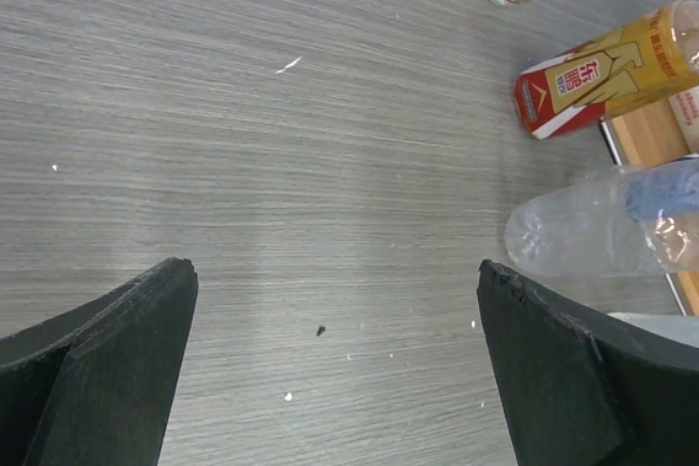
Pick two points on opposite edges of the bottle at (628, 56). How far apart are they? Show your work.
True span: about 6.0 cm
Edges: (618, 29), (647, 104)
Apparent span = sqrt((647 - 618)^2 + (104 - 29)^2) = 80 px
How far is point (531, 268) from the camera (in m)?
0.415
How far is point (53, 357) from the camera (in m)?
0.077
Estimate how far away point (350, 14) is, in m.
0.365
